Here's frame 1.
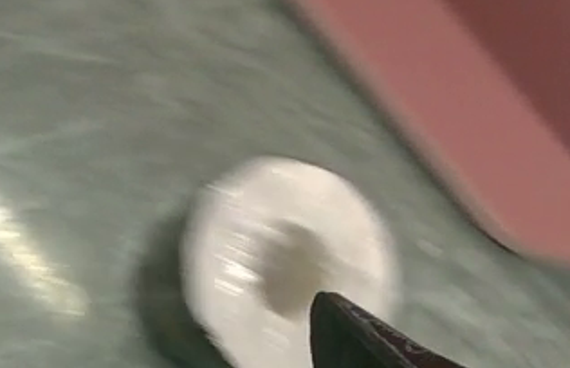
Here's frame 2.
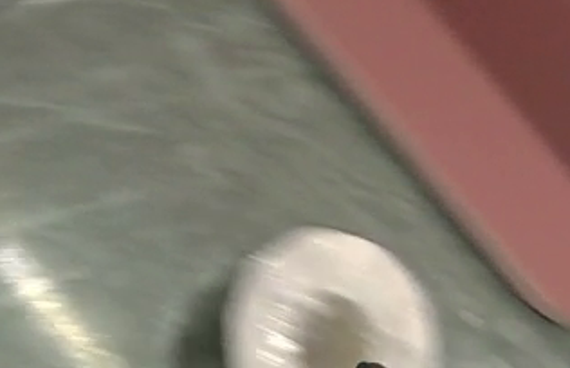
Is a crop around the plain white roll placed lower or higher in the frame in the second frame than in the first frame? lower
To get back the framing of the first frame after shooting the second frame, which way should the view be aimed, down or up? down
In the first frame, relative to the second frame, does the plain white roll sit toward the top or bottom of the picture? top
